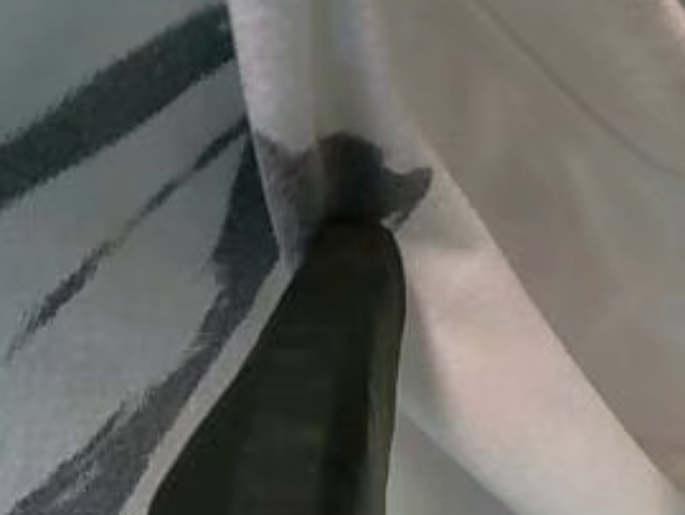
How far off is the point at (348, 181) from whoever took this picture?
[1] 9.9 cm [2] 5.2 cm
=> 1
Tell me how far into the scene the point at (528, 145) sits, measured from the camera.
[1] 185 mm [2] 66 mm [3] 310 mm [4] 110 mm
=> 4
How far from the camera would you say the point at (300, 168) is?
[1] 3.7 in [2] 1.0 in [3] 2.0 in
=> 1
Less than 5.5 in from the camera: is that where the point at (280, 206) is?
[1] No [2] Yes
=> 2
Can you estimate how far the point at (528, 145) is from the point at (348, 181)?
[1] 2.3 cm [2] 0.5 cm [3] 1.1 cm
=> 1
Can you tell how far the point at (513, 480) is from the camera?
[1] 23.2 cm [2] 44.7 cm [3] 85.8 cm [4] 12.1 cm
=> 4
